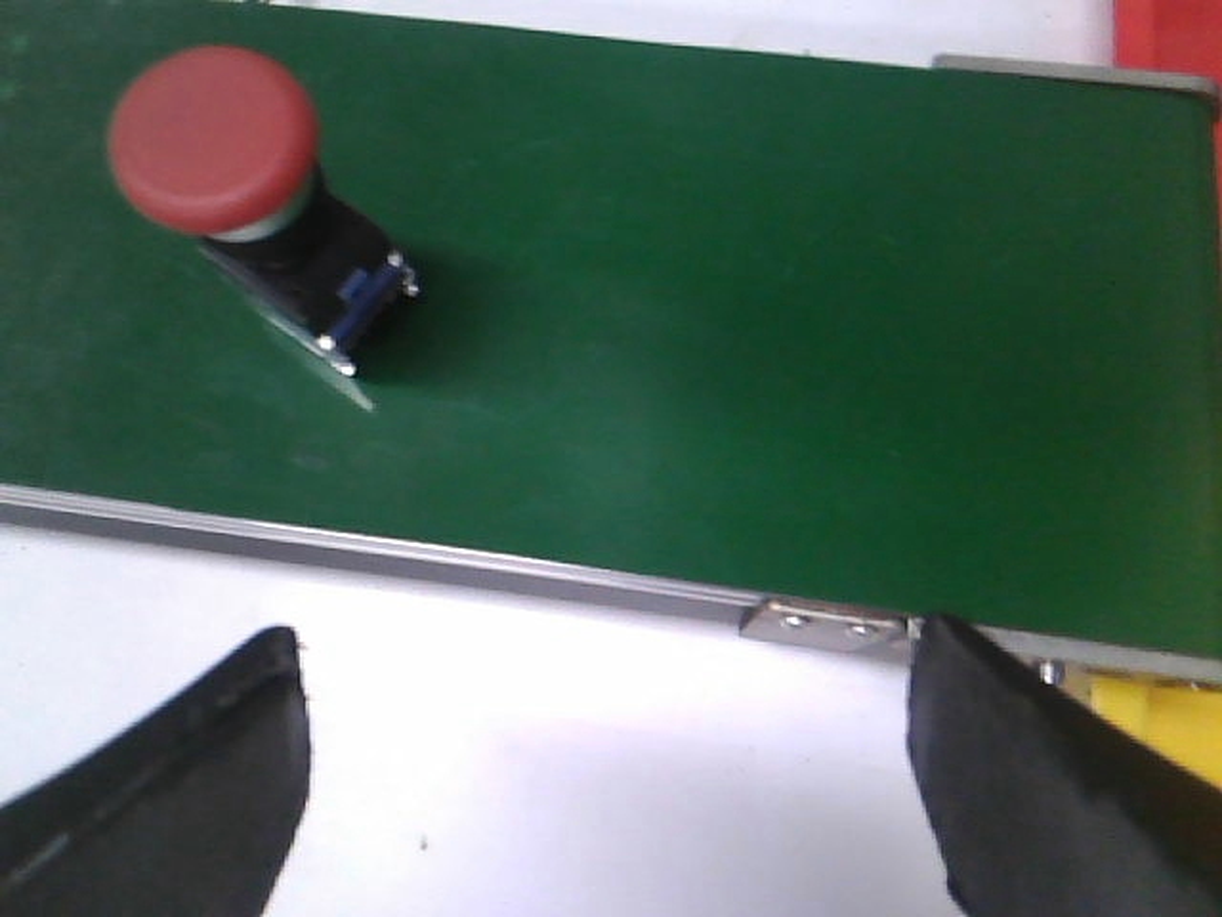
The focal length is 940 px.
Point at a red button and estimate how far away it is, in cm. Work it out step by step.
Position in the image: (214, 128)
Opposite edges: (109, 140), (316, 140)
Apparent span = 316 - 109 = 207 px
True span ≈ 3.4 cm
Distance from the camera = focal length × true span / apparent span = 940 × 3.4 / 207 = 15.4 cm
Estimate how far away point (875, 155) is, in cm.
25.5
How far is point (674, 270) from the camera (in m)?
0.247
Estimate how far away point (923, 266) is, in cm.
24.5
